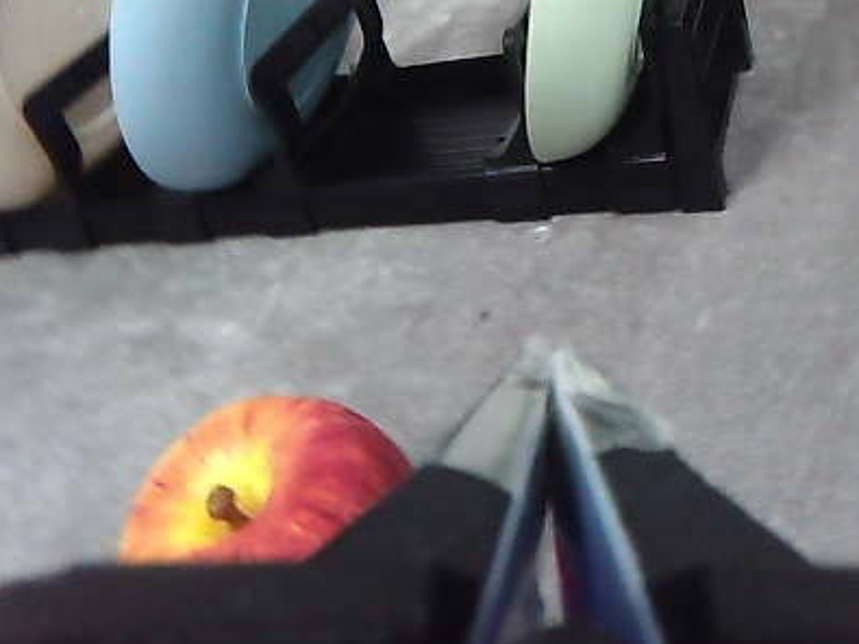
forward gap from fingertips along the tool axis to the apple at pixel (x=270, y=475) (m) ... 0.075
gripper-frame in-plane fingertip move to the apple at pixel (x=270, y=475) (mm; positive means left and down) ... [+66, +74]
